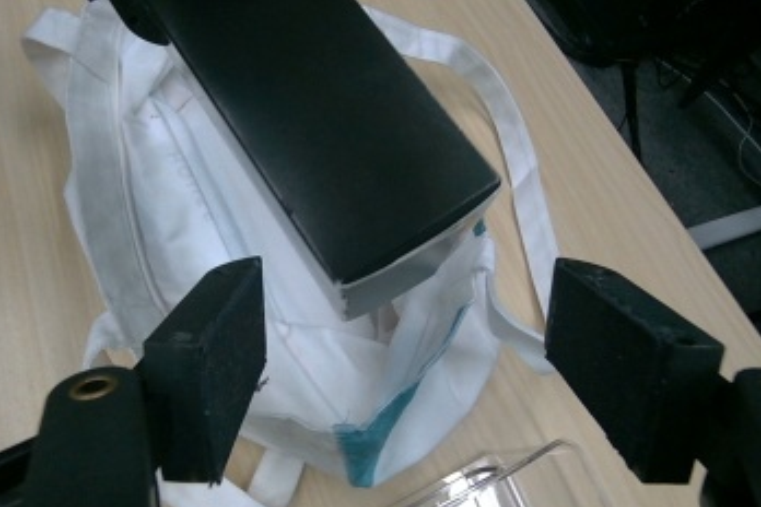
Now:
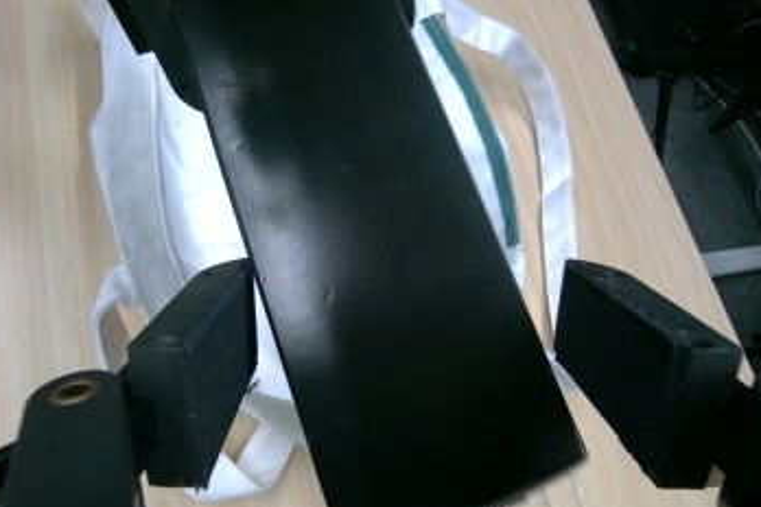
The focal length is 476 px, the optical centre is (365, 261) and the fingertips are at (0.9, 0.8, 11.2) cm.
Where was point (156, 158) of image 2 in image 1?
[130, 208]
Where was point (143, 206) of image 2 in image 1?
[122, 255]
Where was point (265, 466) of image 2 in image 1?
[276, 491]
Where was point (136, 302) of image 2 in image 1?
[124, 344]
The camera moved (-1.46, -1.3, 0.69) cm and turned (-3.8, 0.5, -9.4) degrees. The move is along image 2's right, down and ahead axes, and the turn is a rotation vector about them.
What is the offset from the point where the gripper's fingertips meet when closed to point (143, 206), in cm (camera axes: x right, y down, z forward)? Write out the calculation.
Match in image 1: (122, 255)
Lens distortion: small
With the camera's turn undone = (122, 255) rotated by (3.8, -0.5, 9.4) degrees = (122, 183)
Parallax in y = 183 − 206 = -23 px
Pixels from centre = 183 − 261 = -78 px
Depth = (focal length × move down − pixels from centre × move ahead) / parallax = (476 × (-1.3) − (-78) × 0.69) / (-23) = (-618.8 − (-53.82)) / (-23) = -564.98 / (-23) = 24.6 cm
Right of the camera = (x − centre x) × depth / focal length = (143 − 365) × 24.6 / 476 = -11.5 cm
Down from the camera = (y − centre y) × depth / focal length = (206 − 261) × 24.6 / 476 = -2.8 cm
Offset = (right, down, depth) − fingertips = (-11.5, -2.8, 24.6) − (0.9, 0.8, 11.2) = (-12.4, -3.6, 13.4) cm
Between the fingers? no
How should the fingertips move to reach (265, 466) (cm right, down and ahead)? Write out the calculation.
Match in image 1: (276, 491)
Lens distortion: small
With the camera's turn undone = (276, 491) rotated by (3.8, -0.5, 9.4) degrees = (241, 436)
Parallax in y = 436 − 466 = -30 px
Pixels from centre = 436 − 261 = 175 px
Depth = (focal length × move down − pixels from centre × move ahead) / parallax = (476 × (-1.3) − 175 × 0.69) / (-30) = (-618.8 − 120.75) / (-30) = -739.55 / (-30) = 24.7 cm
Right of the camera = (x − centre x) × depth / focal length = (265 − 365) × 24.7 / 476 = -5.2 cm
Down from the camera = (y − centre y) × depth / focal length = (466 − 261) × 24.7 / 476 = 10.6 cm
Offset = (right, down, depth) − fingertips = (-5.2, 10.6, 24.7) − (0.9, 0.8, 11.2) = (-6.1, 9.8, 13.5) cm
Between the fingers? no
